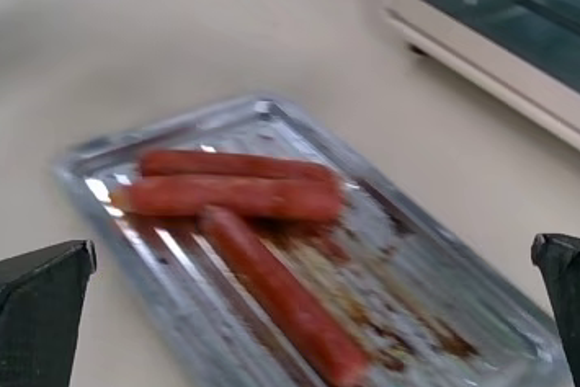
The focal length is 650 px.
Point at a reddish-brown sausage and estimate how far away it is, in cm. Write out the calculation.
Pixel: (296, 312)
Edge pixels: (266, 312), (299, 283)
Apparent size = √((299 − 266)² + (312 − 283)²) = 44 px
True size ≈ 1.9 cm
Distance from the camera = focal length × true size ÷ apparent size = 650 × 1.9 ÷ 44 = 28.1 cm
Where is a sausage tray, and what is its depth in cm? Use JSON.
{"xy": [468, 356], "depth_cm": 27.5}
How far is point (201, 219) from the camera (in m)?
0.31
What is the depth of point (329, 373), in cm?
25.2
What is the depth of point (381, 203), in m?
0.34
